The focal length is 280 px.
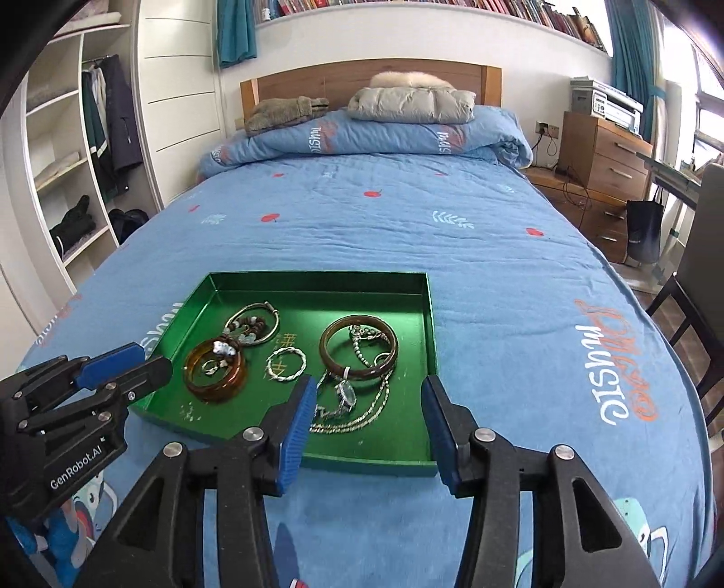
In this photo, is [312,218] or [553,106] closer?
[312,218]

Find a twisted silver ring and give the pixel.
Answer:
[286,365]

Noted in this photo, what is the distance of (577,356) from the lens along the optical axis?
9.96 inches

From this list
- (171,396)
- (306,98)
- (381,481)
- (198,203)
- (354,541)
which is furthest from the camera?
(306,98)

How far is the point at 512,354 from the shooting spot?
0.267 metres

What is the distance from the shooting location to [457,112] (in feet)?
2.942

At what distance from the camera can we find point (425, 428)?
0.213m

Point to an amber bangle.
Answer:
[195,382]

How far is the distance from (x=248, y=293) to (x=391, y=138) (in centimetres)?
97.0

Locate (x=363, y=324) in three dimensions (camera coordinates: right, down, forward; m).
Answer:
(-0.005, 0.017, 0.291)

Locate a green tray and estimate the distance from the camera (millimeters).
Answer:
(428,317), 286 millimeters

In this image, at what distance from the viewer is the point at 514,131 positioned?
0.939 metres

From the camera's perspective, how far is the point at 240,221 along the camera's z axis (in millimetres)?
564

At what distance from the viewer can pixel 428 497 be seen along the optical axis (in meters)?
0.170

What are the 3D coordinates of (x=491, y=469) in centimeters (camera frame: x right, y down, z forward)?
(3.3, 4.4, 6.2)

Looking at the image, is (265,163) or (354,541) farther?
(265,163)

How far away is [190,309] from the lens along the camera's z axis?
308 mm

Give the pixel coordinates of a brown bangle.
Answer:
[331, 362]

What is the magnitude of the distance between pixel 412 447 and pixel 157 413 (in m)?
0.258

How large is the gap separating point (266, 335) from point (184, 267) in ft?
0.961

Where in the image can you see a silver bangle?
(273, 311)

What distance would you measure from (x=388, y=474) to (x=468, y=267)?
31.3 cm
